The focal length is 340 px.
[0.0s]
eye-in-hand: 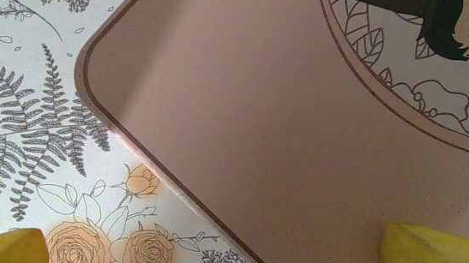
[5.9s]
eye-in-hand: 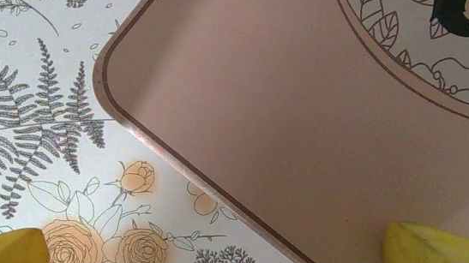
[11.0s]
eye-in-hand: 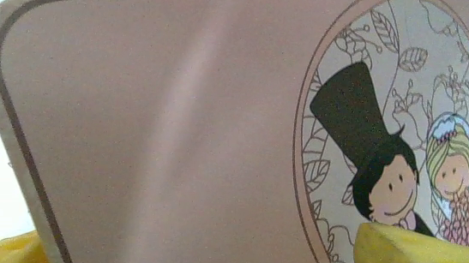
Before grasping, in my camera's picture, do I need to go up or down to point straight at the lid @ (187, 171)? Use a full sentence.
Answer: Pointing the TCP at the lid @ (187, 171) means moving it in the image up.
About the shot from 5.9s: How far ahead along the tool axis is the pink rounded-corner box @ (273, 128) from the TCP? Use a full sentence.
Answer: Ignoring sideways offset, the pink rounded-corner box @ (273, 128) is ahead of the fingertips along the gripper's axis by 0.016 m.
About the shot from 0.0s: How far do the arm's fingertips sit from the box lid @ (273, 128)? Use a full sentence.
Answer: The separation between the fingertips and the box lid @ (273, 128) measures 0.036 m.
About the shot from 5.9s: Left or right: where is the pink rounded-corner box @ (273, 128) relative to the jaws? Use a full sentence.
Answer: Compared with the jaws, the pink rounded-corner box @ (273, 128) is off to the right.
